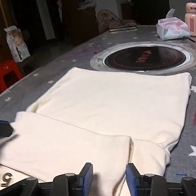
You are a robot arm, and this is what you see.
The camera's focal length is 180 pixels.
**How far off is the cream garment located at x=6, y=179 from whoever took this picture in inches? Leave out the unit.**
7.1

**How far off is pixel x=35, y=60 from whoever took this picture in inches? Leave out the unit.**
92.3

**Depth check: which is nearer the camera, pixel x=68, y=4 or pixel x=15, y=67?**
pixel x=15, y=67

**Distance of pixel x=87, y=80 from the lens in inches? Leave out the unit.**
15.0

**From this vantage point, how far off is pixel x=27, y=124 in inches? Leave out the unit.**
10.1

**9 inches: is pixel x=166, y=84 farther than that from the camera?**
Yes.

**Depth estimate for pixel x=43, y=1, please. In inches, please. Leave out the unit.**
170.5

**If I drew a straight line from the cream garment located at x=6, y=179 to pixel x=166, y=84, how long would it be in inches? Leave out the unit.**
11.5

